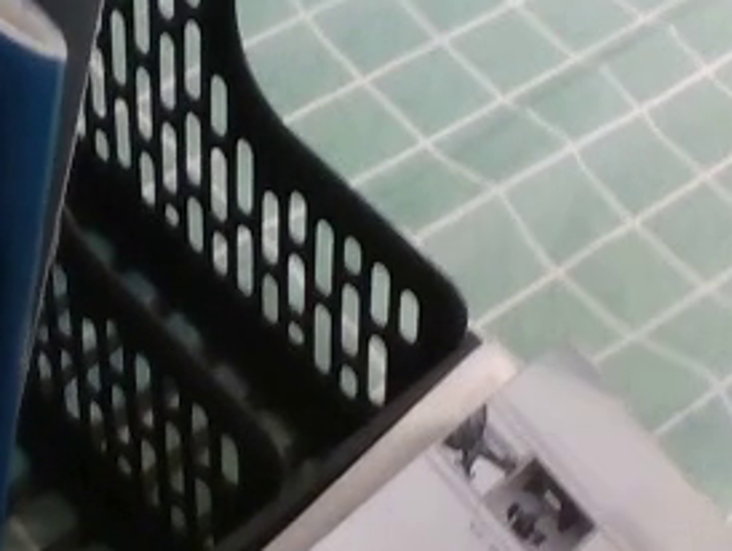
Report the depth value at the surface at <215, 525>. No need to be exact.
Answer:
Its depth is about 20 inches.
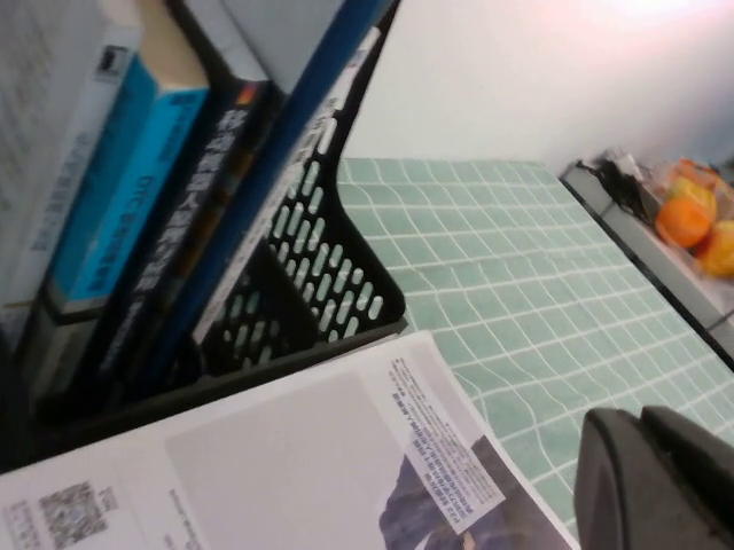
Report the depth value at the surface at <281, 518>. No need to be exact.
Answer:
Its depth is about 12 inches.
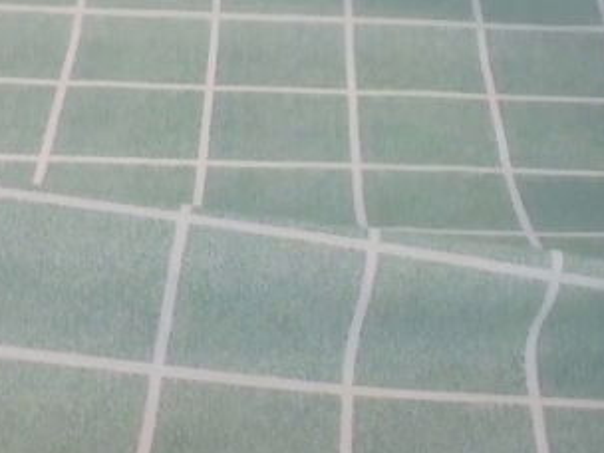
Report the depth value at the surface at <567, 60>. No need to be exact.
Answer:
Its depth is about 17 inches.
